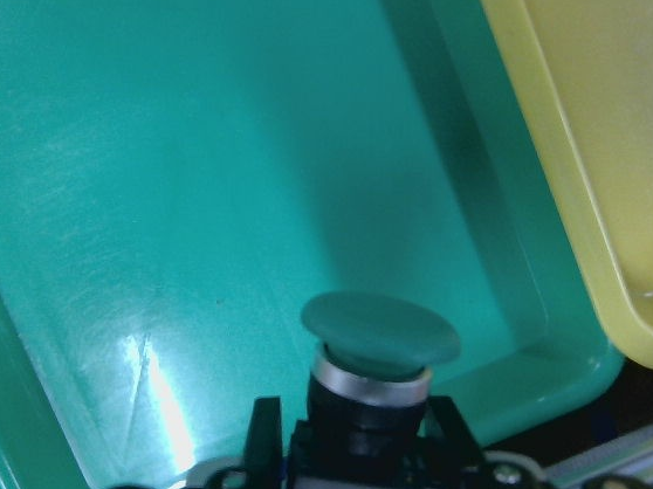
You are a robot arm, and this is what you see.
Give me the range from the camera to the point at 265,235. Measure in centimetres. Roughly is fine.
approximately 23 cm
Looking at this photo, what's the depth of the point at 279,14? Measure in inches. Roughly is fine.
approximately 9 in
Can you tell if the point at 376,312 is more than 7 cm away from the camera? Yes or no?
yes
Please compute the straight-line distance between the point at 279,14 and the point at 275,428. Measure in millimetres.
approximately 159 mm
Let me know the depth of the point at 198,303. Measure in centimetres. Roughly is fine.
approximately 23 cm
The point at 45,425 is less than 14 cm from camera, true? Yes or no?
no
